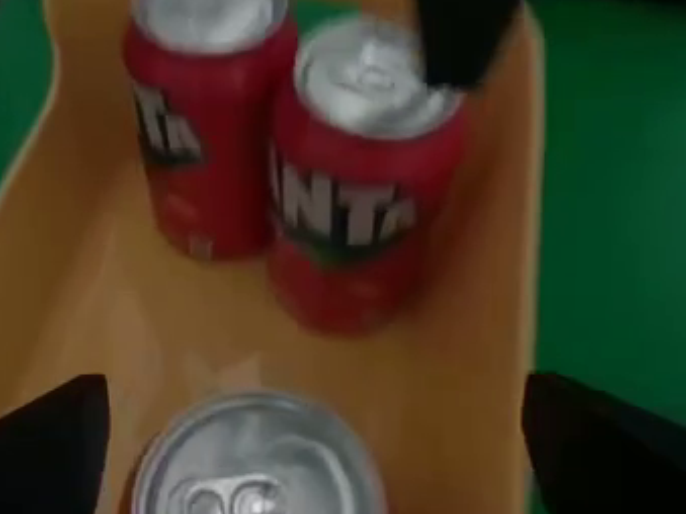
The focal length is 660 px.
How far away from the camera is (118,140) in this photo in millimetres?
316

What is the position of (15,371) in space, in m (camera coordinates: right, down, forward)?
(-0.140, 0.049, 0.262)

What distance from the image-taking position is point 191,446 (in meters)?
0.15

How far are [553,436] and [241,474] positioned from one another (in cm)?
7.6

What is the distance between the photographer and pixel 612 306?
0.33 metres

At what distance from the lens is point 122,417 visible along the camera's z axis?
0.27m

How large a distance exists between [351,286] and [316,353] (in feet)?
0.15

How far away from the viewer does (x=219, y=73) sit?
22.5 cm

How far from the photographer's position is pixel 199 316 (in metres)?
0.30

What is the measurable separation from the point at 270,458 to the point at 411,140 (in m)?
0.11

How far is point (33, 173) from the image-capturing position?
25.1 cm

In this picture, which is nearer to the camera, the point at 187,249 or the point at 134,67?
the point at 134,67

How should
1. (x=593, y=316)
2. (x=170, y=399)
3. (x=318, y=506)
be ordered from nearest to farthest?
(x=318, y=506)
(x=170, y=399)
(x=593, y=316)

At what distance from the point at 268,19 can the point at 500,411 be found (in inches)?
5.77

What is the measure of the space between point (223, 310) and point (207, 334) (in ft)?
0.05

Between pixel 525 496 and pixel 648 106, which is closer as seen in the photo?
pixel 525 496

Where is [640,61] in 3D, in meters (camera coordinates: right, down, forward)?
(0.175, -0.116, 0.430)

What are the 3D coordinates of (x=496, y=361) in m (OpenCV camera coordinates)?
(0.044, 0.031, 0.201)

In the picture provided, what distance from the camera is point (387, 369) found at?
0.29m

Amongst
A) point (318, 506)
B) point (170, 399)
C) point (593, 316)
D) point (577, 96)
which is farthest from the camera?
point (577, 96)

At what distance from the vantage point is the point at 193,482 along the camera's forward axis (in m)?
0.14

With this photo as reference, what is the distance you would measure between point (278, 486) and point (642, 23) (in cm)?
41.5
